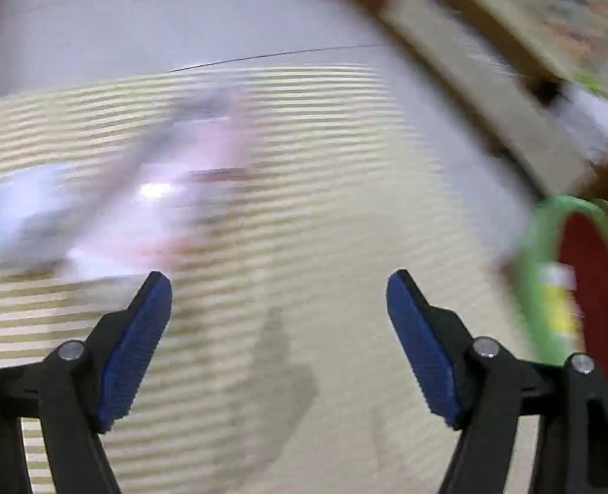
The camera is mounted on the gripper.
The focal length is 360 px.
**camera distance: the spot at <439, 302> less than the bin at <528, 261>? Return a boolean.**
true

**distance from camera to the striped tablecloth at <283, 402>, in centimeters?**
20.2 cm

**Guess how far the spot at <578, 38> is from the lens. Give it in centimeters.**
90.6 cm

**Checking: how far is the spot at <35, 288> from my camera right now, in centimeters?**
18.0 cm

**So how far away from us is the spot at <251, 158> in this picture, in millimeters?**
270 mm

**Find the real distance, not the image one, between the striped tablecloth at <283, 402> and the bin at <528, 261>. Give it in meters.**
0.263 m

